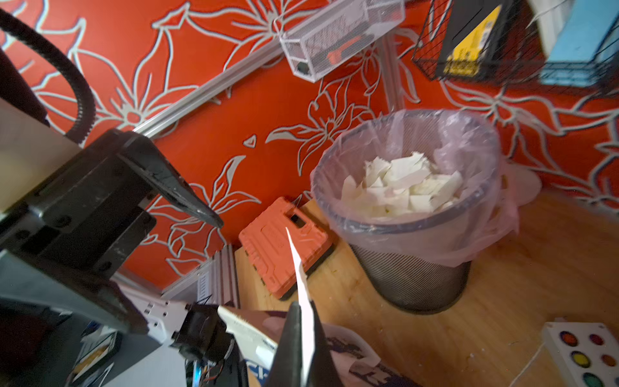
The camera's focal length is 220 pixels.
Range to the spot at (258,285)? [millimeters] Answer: 591 mm.
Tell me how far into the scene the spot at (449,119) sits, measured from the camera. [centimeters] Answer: 31.0 cm.
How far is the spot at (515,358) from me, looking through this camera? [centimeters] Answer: 31.1 cm.
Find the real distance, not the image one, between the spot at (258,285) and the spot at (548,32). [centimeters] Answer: 68.3 cm.
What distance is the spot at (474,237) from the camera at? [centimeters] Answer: 23.8 cm.
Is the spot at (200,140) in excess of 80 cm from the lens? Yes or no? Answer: No.
